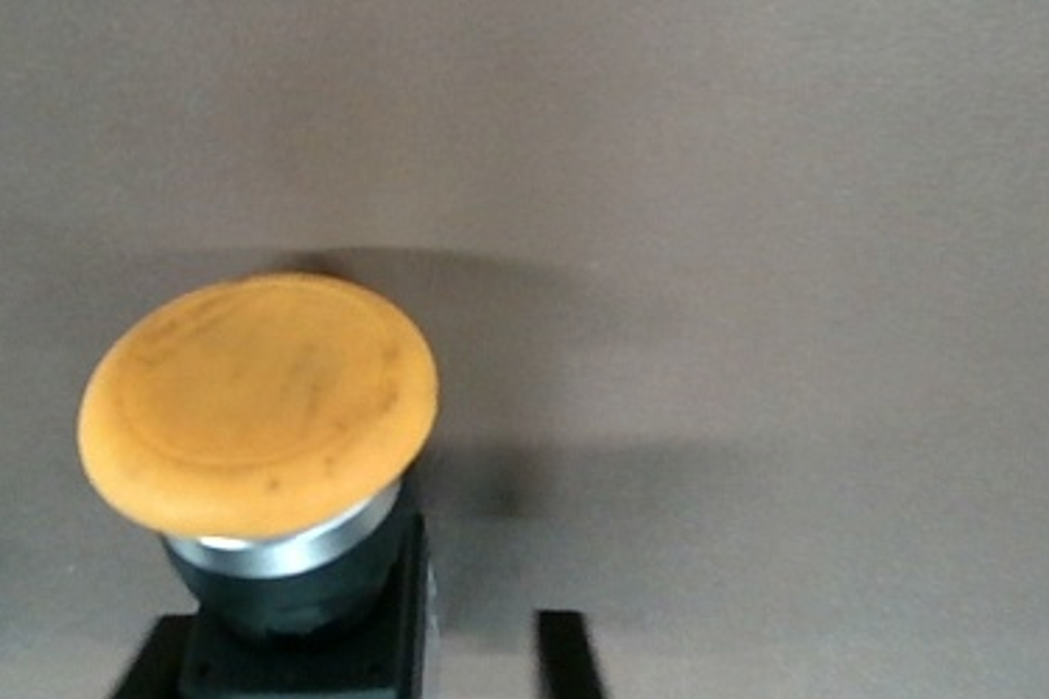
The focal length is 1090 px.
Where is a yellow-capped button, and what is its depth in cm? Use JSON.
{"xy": [258, 404], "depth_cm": 11.7}
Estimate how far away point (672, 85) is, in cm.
12.7
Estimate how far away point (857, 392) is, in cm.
14.7
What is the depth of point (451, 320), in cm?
14.4
